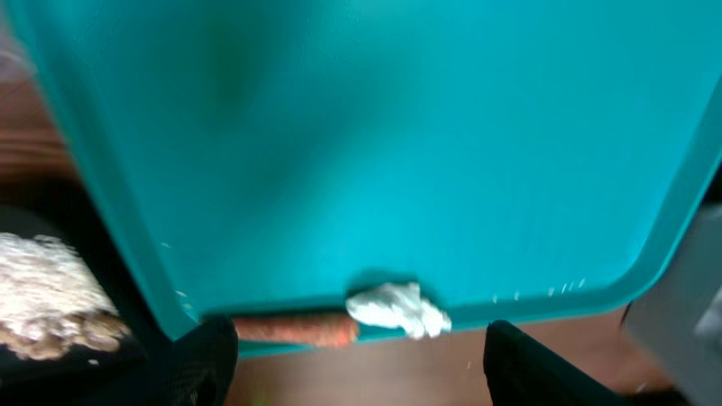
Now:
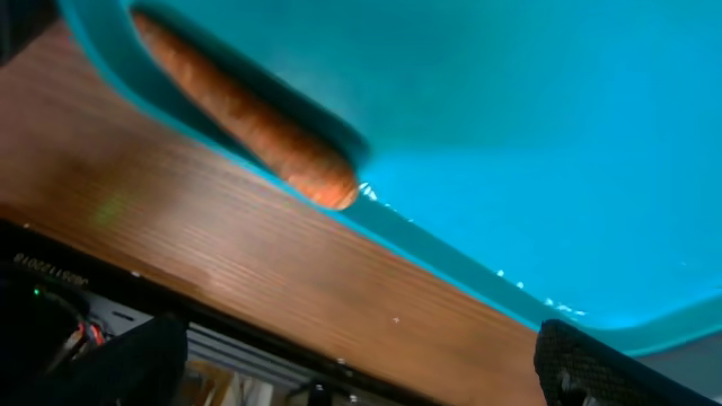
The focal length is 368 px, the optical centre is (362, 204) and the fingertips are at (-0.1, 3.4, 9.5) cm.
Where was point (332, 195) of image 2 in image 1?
[342, 336]
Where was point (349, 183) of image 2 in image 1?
[346, 323]
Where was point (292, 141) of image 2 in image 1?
[302, 326]
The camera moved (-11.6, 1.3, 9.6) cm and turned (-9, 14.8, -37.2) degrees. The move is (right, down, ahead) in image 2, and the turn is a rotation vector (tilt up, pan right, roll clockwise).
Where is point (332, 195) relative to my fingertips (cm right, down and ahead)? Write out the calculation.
In image 1: (342, 336)
Lens distortion: small
Corrected for the turn = (342, 336) rotated by (9, -14.8, 37.2) degrees = (190, 214)
Shift in x = 190 − 332 = -142 px
Pixels from centre = 190 − 362 = -172 px
Depth = (focal length × move right − pixels from centre × move ahead) / shift = (368 × (-11.6) − (-172) × 9.6) / (-142) = (-4268.8 − (-1651.2)) / (-142) = -2617.6 / (-142) = 18.4 cm
Right of the camera = (x − centre x) × depth / focal length = (332 − 362) × 18.4 / 368 = -1.5 cm
Down from the camera = (y − centre y) × depth / focal length = (195 − 204) × 18.4 / 368 = -0.5 cm
Offset = (right, down, depth) − fingertips = (-1.5, -0.5, 18.4) − (-0.1, 3.4, 9.5) = (-1.4, -3.9, 8.9) cm
Is that point where the fingertips would close? no
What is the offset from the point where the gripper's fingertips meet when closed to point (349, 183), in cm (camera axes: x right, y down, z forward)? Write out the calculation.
In image 1: (346, 323)
Lens distortion: small
Corrected for the turn = (346, 323) rotated by (9, -14.8, 37.2) degrees = (202, 206)
Shift in x = 202 − 349 = -147 px
Pixels from centre = 202 − 362 = -160 px
Depth = (focal length × move right − pixels from centre × move ahead) / shift = (368 × (-11.6) − (-160) × 9.6) / (-147) = (-4268.8 − (-1536)) / (-147) = -2732.8 / (-147) = 18.6 cm
Right of the camera = (x − centre x) × depth / focal length = (349 − 362) × 18.6 / 368 = -0.7 cm
Down from the camera = (y − centre y) × depth / focal length = (183 − 204) × 18.6 / 368 = -1.1 cm
Offset = (right, down, depth) − fingertips = (-0.7, -1.1, 18.6) − (-0.1, 3.4, 9.5) = (-0.6, -4.5, 9.1) cm
Is that point where the fingertips would close? no
